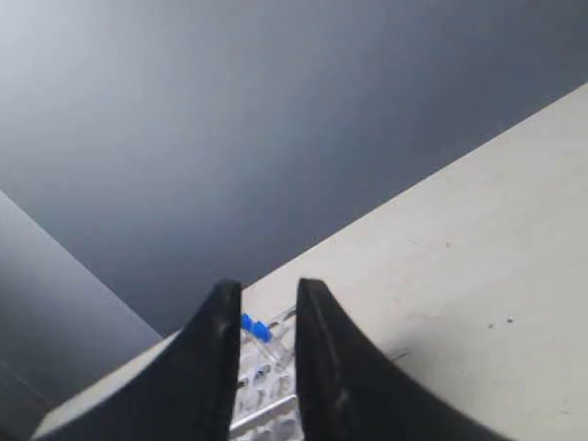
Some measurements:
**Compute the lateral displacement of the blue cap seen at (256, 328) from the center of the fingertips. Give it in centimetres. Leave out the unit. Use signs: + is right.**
-1.0

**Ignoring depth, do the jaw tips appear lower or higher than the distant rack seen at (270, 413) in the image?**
higher

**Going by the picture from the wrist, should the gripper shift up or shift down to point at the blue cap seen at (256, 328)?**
down

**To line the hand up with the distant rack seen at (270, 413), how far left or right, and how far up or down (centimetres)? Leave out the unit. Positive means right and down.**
[+0.2, +21.5]

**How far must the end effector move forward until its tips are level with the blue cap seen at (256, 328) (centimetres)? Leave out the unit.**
25.7

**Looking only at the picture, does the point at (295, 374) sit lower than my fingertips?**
yes

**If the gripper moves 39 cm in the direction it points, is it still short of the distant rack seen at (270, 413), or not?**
no

